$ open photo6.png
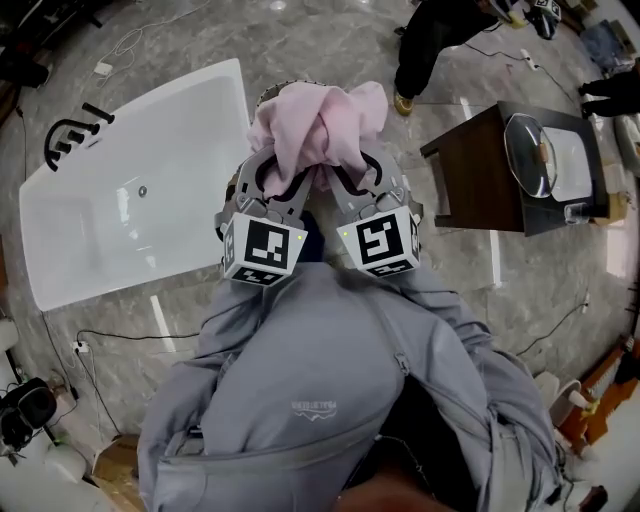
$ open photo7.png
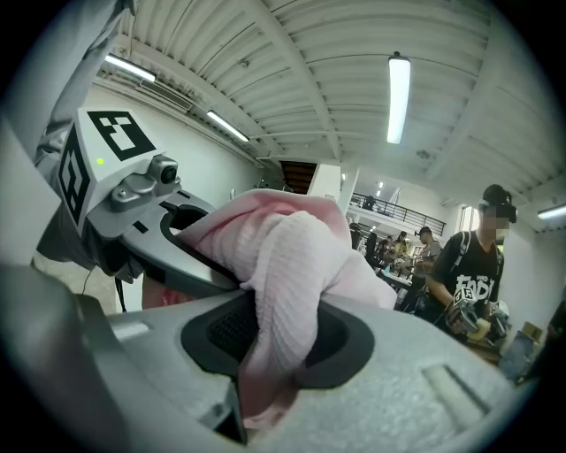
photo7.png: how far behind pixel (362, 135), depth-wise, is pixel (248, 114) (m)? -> 0.61m
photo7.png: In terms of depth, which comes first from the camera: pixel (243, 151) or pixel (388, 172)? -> pixel (388, 172)
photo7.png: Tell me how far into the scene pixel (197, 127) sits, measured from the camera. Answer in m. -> 2.62m
